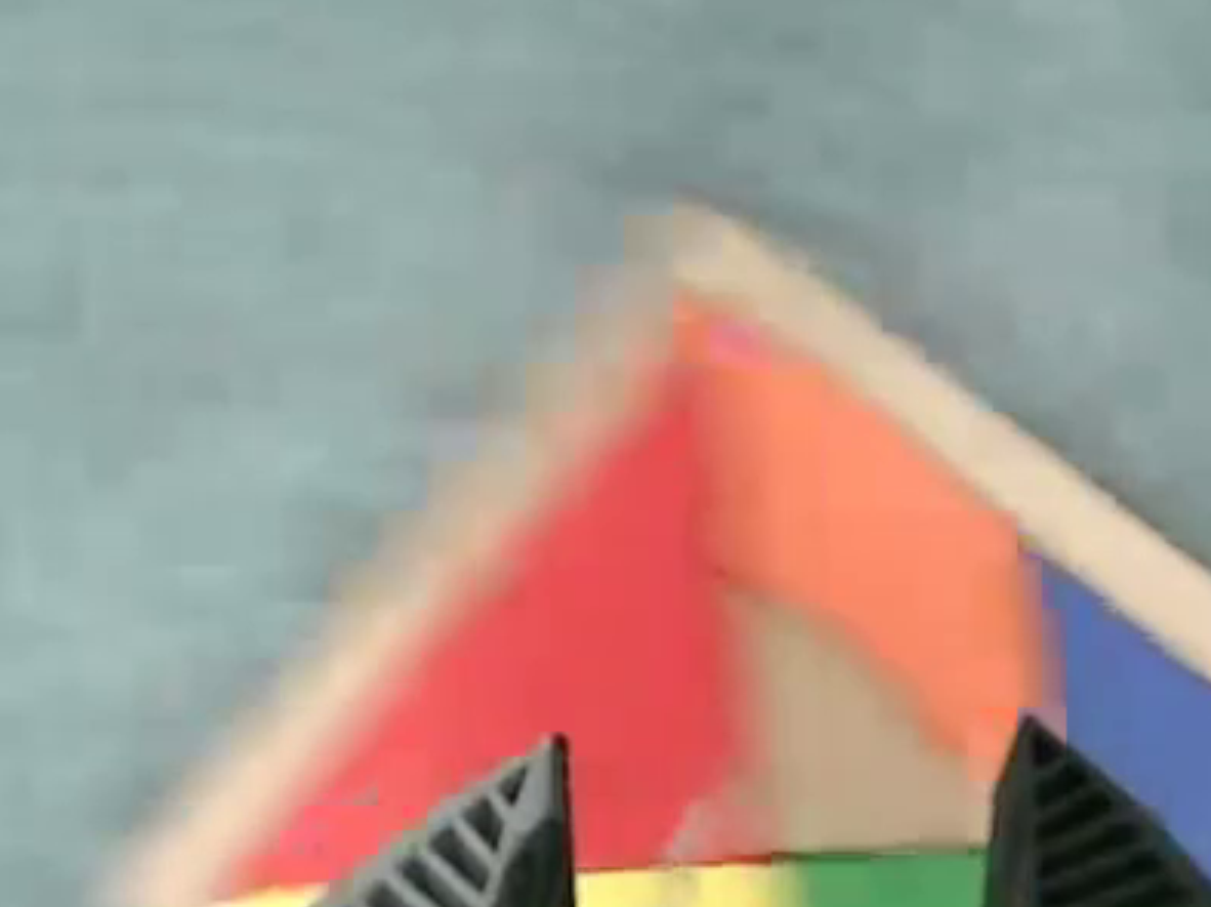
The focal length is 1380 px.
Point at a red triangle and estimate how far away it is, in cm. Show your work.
Position in the image: (594, 637)
Edges: (449, 624), (678, 825)
Span in pixels = √((678 − 449)² + (825 − 624)²) = 305 px
Physical span ≈ 3.9 cm
Distance = focal length × physical span ÷ span in pixels = 1380 × 3.9 ÷ 305 = 17.6 cm
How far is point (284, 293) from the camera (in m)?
0.197
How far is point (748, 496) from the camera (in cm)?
17.7
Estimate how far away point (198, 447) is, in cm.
19.5
